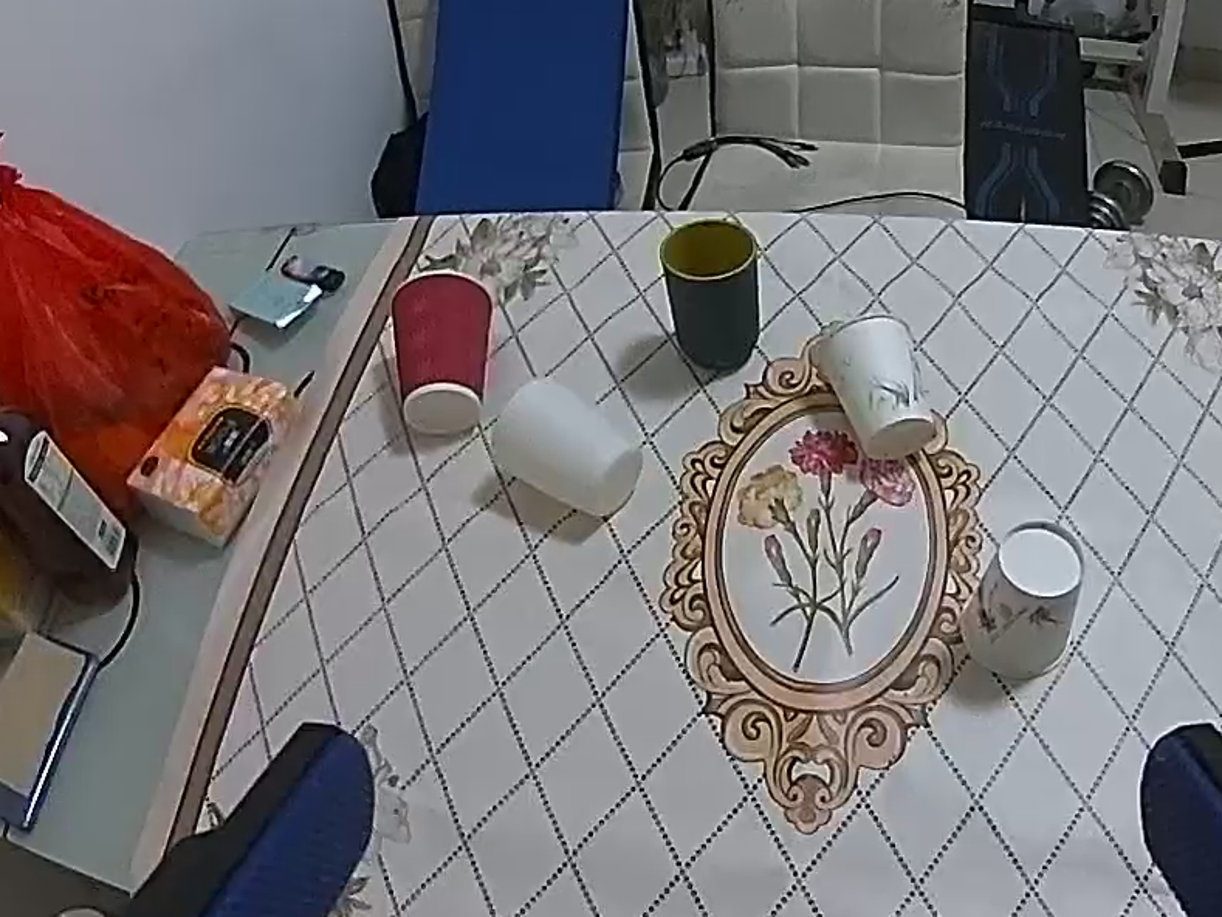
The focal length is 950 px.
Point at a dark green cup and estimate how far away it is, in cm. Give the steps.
Location: (710, 291)
Edge pixels: (700, 218), (734, 371)
Apparent span = √((734 − 700)² + (371 − 218)²) = 157 px
Physical span ≈ 12.7 cm
Depth = focal length × physical span ÷ apparent span = 950 × 12.7 ÷ 157 = 76.8 cm
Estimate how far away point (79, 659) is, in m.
0.628
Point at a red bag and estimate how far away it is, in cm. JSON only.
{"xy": [56, 307], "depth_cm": 64.3}
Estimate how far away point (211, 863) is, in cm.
8.3
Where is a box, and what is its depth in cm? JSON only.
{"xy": [211, 454], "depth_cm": 69.4}
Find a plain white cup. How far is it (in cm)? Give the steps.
Location: (567, 446)
Edge pixels: (493, 415), (637, 480)
Apparent span = √((637 − 493)² + (480 − 415)²) = 158 px
Physical span ≈ 11.7 cm
Depth = focal length × physical span ÷ apparent span = 950 × 11.7 ÷ 158 = 70.3 cm
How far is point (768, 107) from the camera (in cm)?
150.1
